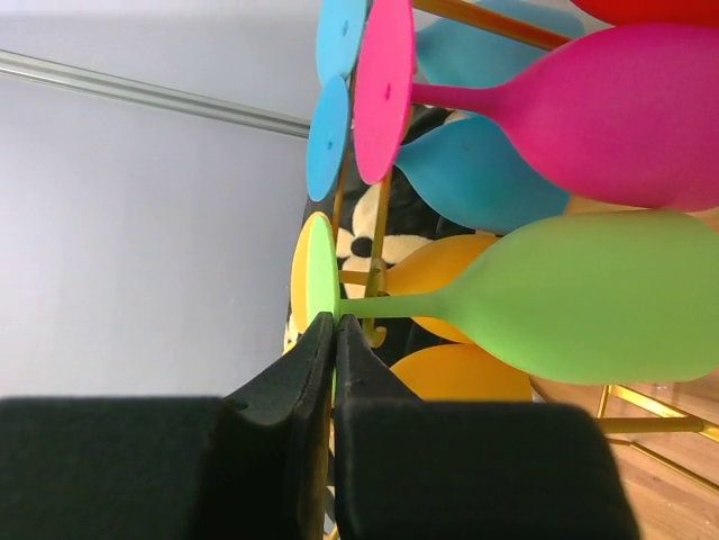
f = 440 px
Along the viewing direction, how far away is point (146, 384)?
82.1 centimetres
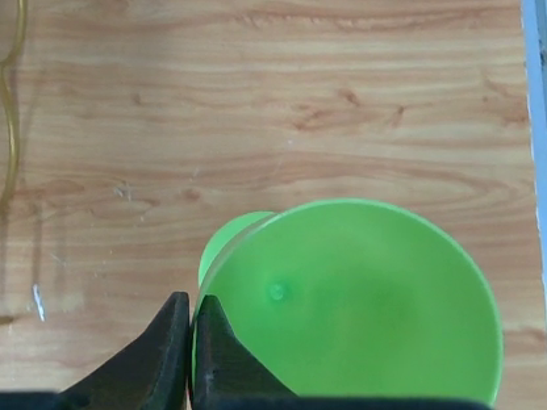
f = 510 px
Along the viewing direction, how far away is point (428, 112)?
41.1 centimetres
